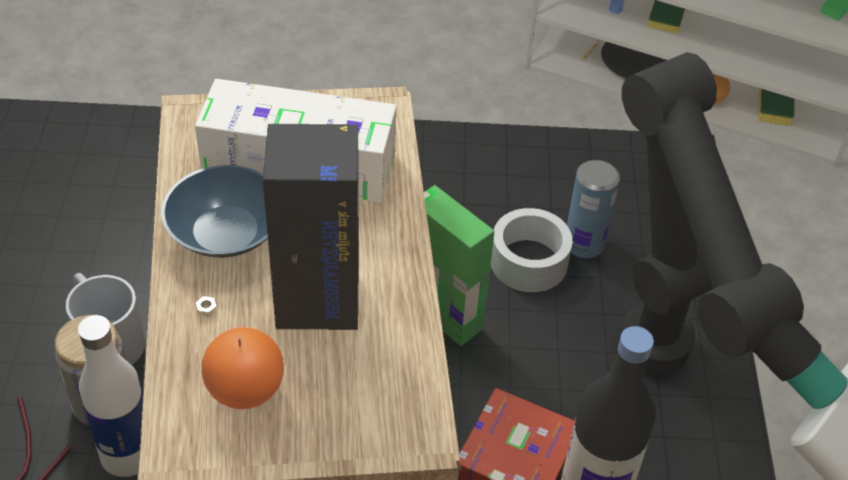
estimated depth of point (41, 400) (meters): 1.42
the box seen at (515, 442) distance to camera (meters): 1.37
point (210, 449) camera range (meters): 1.04
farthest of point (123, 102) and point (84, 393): point (123, 102)
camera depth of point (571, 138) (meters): 1.75
